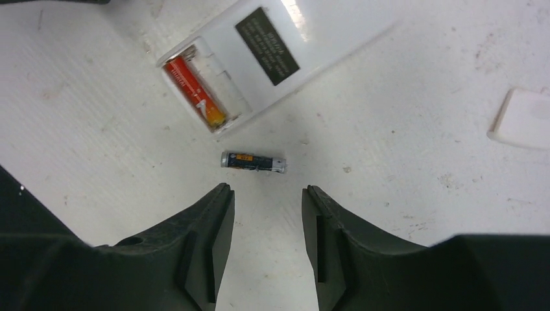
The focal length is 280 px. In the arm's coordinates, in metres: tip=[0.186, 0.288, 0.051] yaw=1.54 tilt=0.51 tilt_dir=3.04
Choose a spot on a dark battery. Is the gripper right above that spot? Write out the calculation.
Dark battery: at (253, 161)
Going straight down, the gripper lands at: (265, 164)
Offset right in the picture ≈ -0.008 m
Offset up in the picture ≈ 0.002 m
Picture right, in the arm's axes = (cos(yaw), sin(yaw)) = (cos(1.54), sin(1.54)) = (0.031, 1.000)
Picture up, in the arm's axes = (-sin(yaw), cos(yaw)) = (-1.000, 0.031)
Move = offset right · picture right + offset up · picture up = -0.008 · (0.031, 1.000) + 0.002 · (-1.000, 0.031) = (-0.002, -0.008) m
Target = tip + move = (0.186, 0.288) + (-0.002, -0.008) = (0.184, 0.280) m
Distance to move = √((-0.002)² + (-0.008)²) = 0.008 m
Lined up (within 0.02 m)? 0.008 < 0.02, so yes
